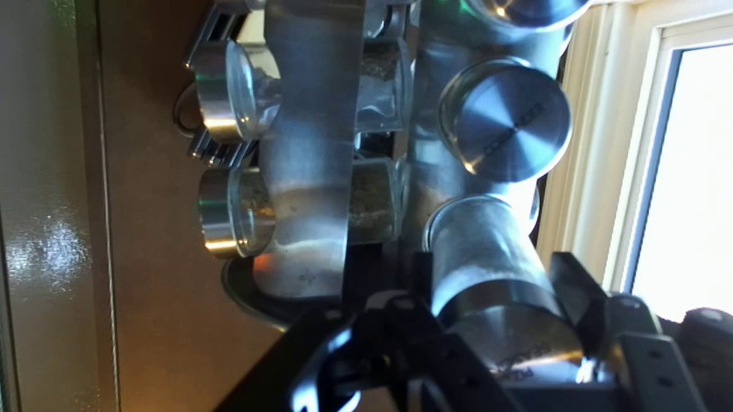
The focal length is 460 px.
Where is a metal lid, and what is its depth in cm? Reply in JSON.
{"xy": [506, 114], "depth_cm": 19.4}
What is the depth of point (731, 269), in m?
0.489
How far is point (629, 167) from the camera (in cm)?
57.9
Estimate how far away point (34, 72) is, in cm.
52.2
